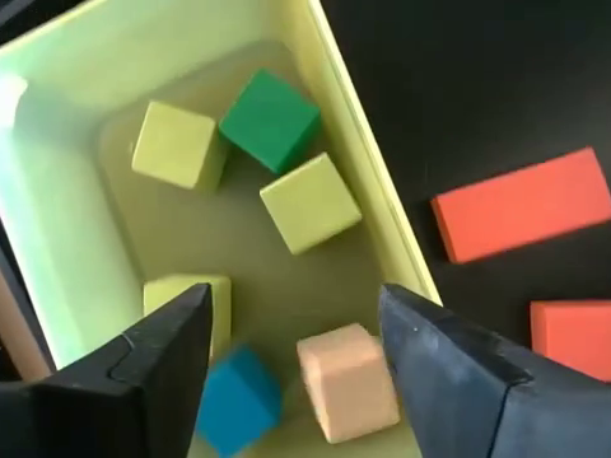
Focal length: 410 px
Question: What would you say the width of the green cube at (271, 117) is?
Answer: Roughly 3.2 cm.

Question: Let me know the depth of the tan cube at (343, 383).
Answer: Roughly 14.6 cm.

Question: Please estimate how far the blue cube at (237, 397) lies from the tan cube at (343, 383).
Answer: Roughly 4.2 cm.

